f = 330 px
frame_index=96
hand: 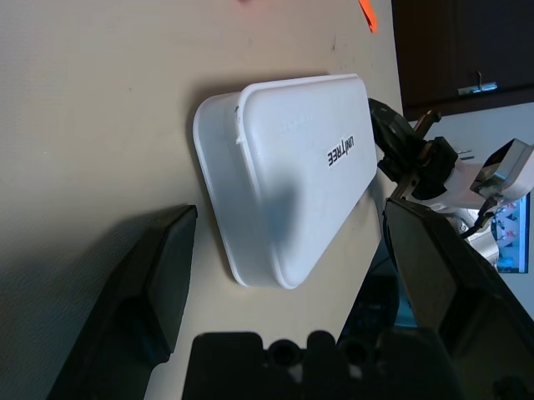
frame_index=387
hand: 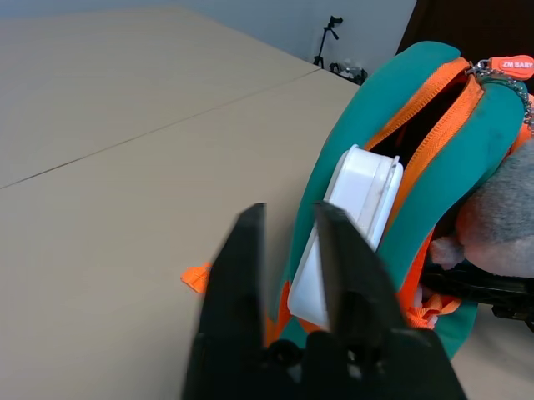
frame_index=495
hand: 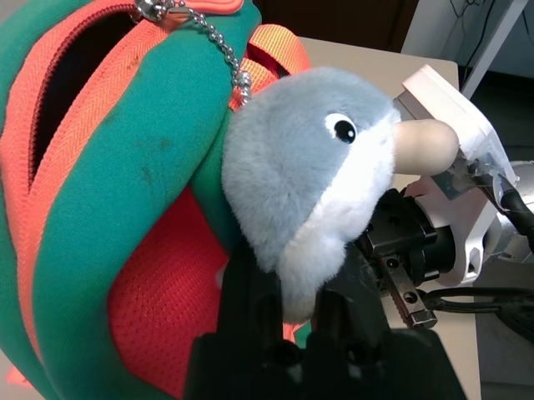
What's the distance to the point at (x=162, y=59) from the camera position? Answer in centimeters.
9.1
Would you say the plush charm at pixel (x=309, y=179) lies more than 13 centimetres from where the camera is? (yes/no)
No
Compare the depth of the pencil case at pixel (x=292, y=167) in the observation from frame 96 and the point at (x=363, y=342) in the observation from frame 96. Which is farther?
pencil case at pixel (x=292, y=167) in the observation from frame 96
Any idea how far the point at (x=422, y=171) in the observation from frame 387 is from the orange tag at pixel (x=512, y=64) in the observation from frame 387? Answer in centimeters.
9.2
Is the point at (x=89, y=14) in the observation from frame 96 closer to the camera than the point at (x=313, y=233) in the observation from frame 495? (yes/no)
No
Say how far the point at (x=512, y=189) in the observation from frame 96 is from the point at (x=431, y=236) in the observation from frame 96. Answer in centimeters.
22.8
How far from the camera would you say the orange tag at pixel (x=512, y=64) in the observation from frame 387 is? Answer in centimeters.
18.3
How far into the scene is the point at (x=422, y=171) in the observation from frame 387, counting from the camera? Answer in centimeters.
15.8
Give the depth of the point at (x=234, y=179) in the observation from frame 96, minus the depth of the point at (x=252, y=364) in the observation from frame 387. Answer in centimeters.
6.9
